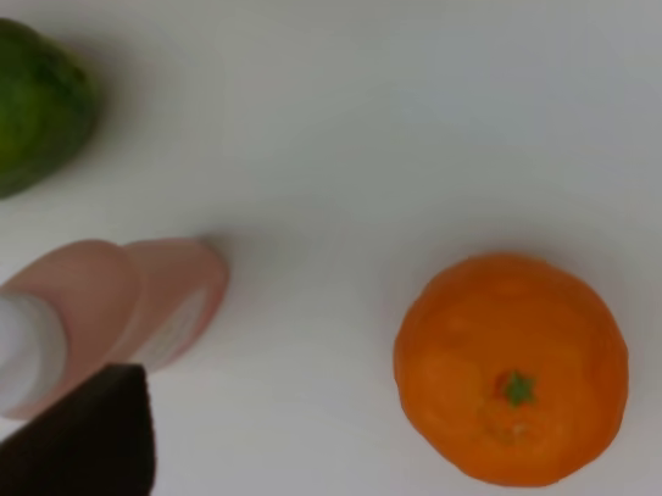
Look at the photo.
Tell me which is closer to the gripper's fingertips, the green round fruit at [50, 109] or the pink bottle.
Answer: The pink bottle.
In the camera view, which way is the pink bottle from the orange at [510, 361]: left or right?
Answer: Left.
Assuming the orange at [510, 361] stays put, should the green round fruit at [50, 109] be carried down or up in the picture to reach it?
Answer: Down.
